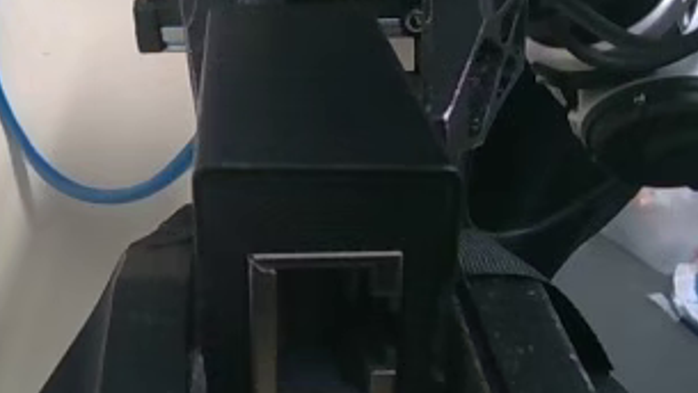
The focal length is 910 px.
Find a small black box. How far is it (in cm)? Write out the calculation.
Pixel: (319, 339)
Endpoints: (207, 353), (433, 353)
Apparent span = 433 − 207 = 226 px
Physical span ≈ 1.8 cm
Depth = focal length × physical span / apparent span = 910 × 1.8 / 226 = 7.2 cm
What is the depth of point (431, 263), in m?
0.069
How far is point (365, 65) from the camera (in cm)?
9.1
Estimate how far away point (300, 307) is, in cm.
7.0
